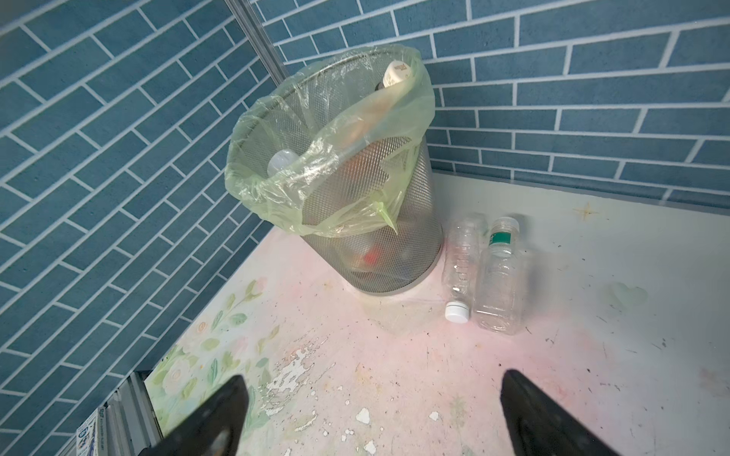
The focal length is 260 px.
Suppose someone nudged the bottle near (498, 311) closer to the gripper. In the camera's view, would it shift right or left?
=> Left.
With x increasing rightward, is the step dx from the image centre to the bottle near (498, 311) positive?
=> Yes.
